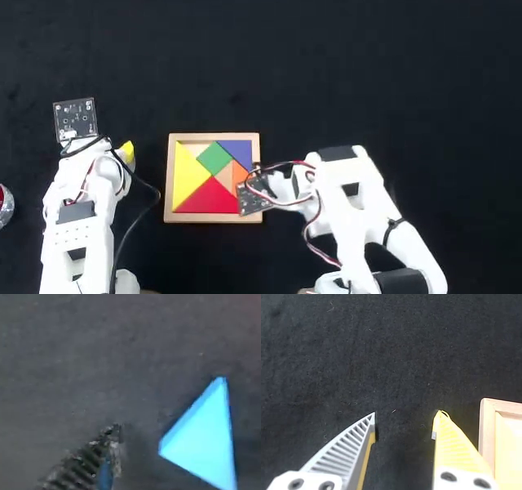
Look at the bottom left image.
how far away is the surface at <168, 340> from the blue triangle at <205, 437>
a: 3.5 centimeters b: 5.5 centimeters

a: 3.5 centimeters

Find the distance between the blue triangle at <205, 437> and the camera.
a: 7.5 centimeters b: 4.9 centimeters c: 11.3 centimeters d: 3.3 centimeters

c: 11.3 centimeters

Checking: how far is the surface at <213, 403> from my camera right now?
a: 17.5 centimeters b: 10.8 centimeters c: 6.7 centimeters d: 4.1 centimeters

b: 10.8 centimeters

